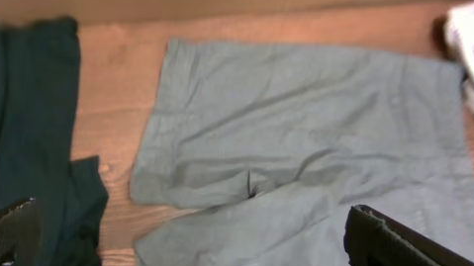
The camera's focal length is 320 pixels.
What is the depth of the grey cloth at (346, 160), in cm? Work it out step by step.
Actual span ≈ 53.1 cm
Edge pixels: (137, 160), (469, 160)
Apparent span = 469 − 137 = 332 px
Depth = focal length × actual span ÷ apparent span = 320 × 53.1 ÷ 332 = 51.2 cm
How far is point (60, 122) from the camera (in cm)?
50.9
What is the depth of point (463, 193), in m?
0.493
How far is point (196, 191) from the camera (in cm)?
48.6
